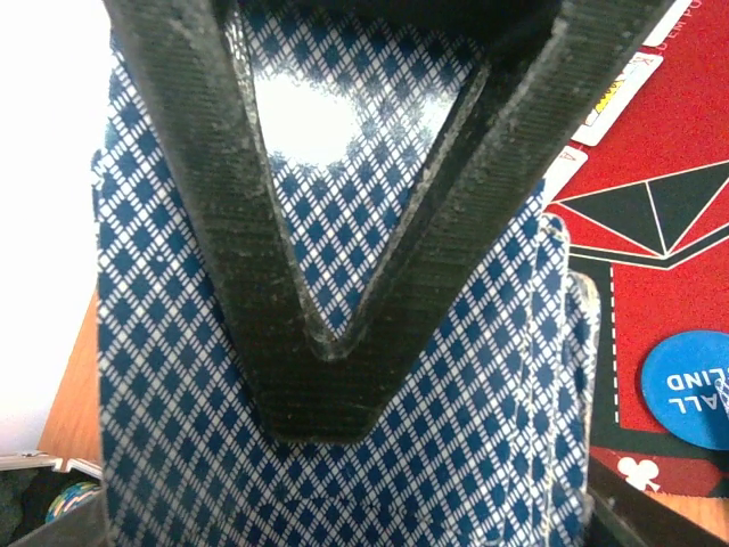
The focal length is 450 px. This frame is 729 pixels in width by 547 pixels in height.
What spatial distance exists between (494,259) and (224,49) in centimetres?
4.4

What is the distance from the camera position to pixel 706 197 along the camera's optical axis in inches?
8.26

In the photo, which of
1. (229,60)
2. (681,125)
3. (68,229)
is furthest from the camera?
(68,229)

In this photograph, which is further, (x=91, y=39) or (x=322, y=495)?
(x=91, y=39)

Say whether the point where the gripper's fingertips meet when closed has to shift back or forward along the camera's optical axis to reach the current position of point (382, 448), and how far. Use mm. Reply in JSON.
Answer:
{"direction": "back", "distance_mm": 27}

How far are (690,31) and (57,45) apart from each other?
48.8 centimetres

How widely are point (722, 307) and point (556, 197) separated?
0.092m

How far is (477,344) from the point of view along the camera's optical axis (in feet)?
0.215

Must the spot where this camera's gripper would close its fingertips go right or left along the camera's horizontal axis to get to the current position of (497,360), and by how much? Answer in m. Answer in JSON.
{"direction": "right", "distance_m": 0.019}

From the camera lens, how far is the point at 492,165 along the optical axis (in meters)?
0.052

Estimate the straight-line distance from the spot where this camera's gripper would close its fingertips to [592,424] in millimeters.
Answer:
155

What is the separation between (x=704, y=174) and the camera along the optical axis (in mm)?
214

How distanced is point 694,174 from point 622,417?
123 millimetres

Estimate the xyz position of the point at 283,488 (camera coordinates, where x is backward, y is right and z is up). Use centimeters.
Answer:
(-6.6, -1.2, -3.2)

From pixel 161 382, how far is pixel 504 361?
4.9 centimetres

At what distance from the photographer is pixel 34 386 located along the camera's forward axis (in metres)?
0.405

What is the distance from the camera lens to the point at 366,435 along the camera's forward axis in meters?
0.065

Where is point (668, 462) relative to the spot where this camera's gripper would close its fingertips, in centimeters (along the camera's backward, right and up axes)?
(-9.1, 12.9, -4.4)

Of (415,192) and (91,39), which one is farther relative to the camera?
(91,39)

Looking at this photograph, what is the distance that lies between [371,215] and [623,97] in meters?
0.242

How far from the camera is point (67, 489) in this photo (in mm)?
303

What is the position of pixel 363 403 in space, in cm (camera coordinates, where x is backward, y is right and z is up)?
(-6.3, 0.0, -1.8)

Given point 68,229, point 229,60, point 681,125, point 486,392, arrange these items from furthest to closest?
point 68,229 > point 681,125 > point 486,392 > point 229,60

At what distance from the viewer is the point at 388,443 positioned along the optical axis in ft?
0.223

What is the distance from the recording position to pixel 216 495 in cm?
6.4

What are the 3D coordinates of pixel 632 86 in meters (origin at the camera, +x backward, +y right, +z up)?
(-0.241, 0.148, 0.103)
